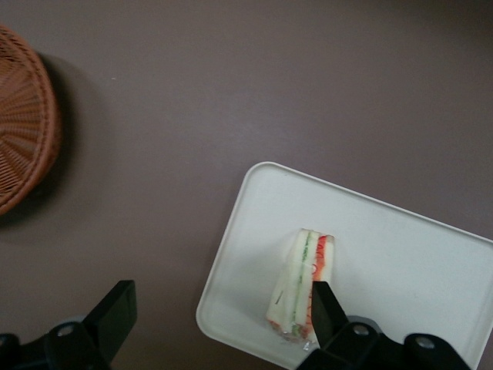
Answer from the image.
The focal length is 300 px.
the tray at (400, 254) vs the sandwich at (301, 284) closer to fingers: the sandwich
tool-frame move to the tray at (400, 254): 8.8 inches to the right, 3.1 inches down and 9.3 inches forward
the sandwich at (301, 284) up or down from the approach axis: down
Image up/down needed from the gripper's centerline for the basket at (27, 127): up
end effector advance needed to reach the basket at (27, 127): 11.8 inches
